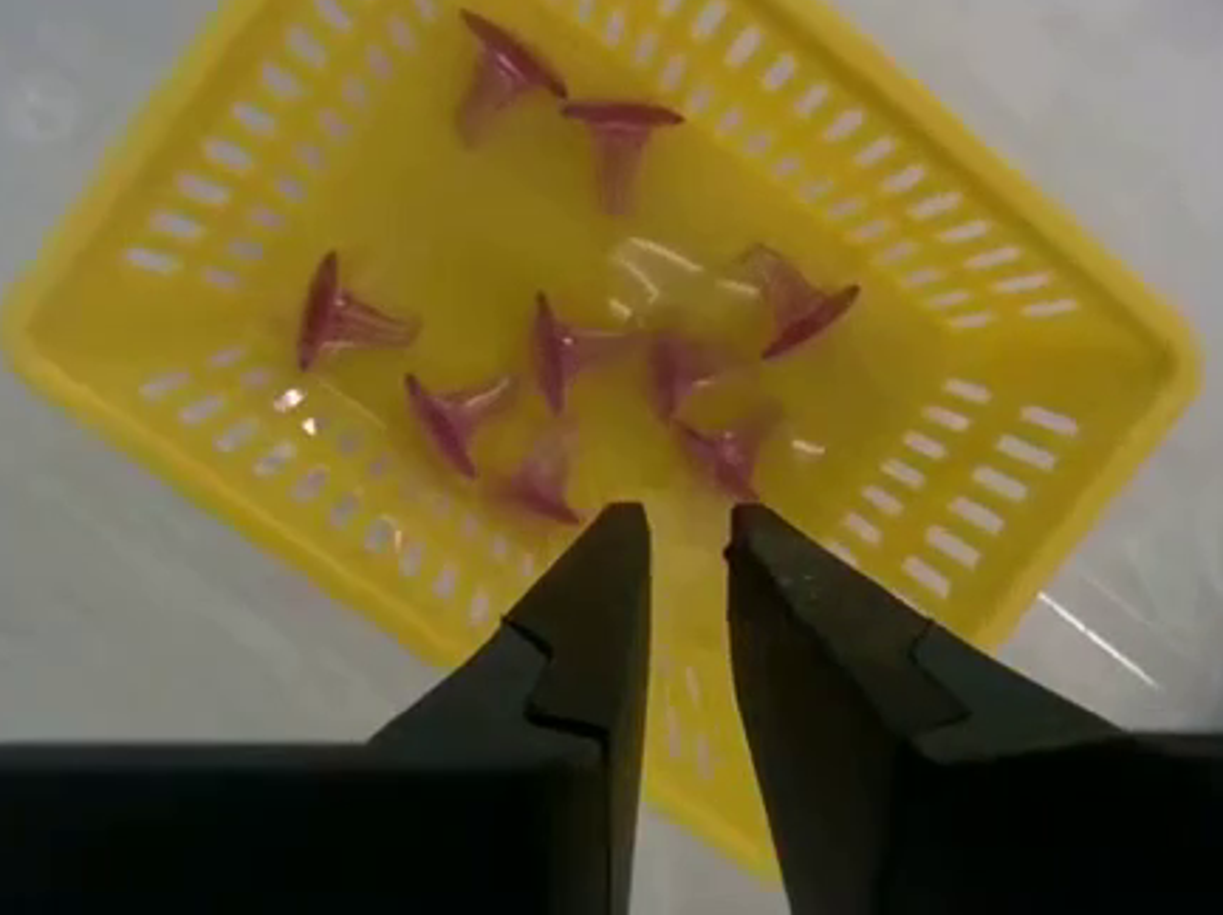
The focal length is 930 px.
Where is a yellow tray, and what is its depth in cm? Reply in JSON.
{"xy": [1049, 323], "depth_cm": 16.4}
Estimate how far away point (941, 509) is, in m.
0.176
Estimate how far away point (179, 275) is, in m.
0.155
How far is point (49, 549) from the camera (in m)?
0.190
